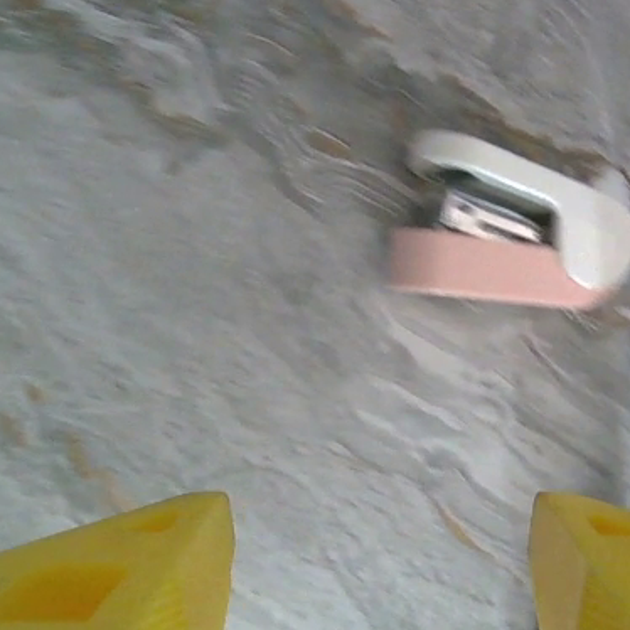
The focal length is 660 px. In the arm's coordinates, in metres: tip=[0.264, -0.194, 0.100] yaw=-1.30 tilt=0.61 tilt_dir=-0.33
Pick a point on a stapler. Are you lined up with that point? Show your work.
Stapler: at (507, 229)
Going straight down, the gripper lands at: (260, 430)
Error right in the picture ~ 0.060 m
Error up in the picture ~ 0.053 m
Picture right, in the arm's axes = (cos(yaw), sin(yaw)) = (cos(-1.30), sin(-1.30)) = (0.267, -0.964)
Picture up, in the arm's axes = (-sin(yaw), cos(yaw)) = (0.964, 0.267)
Move = error right * picture right + error up * picture up = 0.060 * (0.267, -0.964) + 0.053 * (0.964, 0.267) = (0.067, -0.044) m
New position = tip + move = (0.264, -0.194) + (0.067, -0.044) = (0.331, -0.238) m
Distance to move = sqrt(0.067**2 + (-0.044)**2) = 0.080 m
Lined up (within 0.02 m)? 0.080 >= 0.02, so no
